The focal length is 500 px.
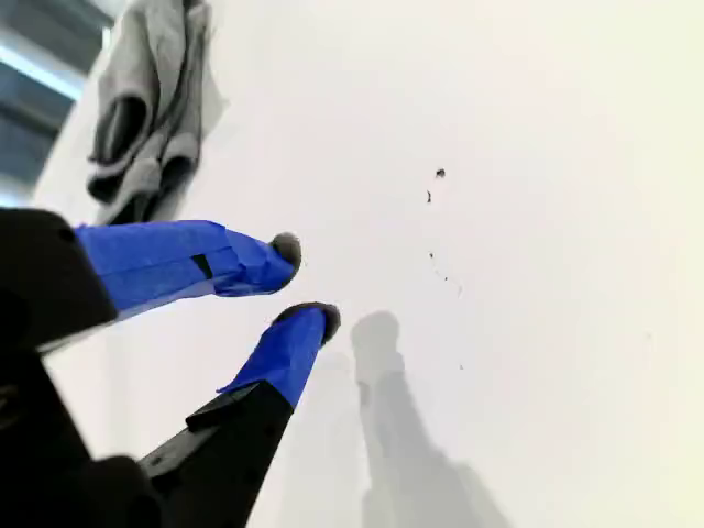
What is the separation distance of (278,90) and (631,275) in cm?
19.9

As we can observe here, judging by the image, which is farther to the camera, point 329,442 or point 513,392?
point 329,442

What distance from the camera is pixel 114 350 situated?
30.7cm

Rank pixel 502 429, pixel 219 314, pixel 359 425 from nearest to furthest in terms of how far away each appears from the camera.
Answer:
pixel 502 429
pixel 359 425
pixel 219 314

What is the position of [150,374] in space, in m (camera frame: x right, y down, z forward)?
(-0.109, 0.059, 0.264)

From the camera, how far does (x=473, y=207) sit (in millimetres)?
146

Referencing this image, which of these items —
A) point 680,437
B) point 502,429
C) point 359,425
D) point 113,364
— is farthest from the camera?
point 113,364

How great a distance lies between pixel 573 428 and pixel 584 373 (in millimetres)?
12

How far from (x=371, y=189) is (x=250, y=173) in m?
0.095

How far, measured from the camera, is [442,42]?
0.582ft

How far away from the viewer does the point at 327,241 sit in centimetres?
19.1

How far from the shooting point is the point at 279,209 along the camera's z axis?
22.2cm

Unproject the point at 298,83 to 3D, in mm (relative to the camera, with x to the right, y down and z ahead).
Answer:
(-28, -88, 244)

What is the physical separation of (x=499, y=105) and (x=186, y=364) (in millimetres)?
183

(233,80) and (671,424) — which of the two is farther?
(233,80)

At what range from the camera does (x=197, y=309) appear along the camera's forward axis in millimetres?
250

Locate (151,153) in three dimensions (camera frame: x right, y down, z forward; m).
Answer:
(-0.140, -0.075, 0.341)

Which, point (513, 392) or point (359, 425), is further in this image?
point (359, 425)

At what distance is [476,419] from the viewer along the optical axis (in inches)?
4.93

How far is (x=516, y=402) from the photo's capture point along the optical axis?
11.9 centimetres

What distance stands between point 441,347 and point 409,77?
0.103m

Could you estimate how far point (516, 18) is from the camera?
6.20 inches

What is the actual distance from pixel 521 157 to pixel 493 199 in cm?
1.4
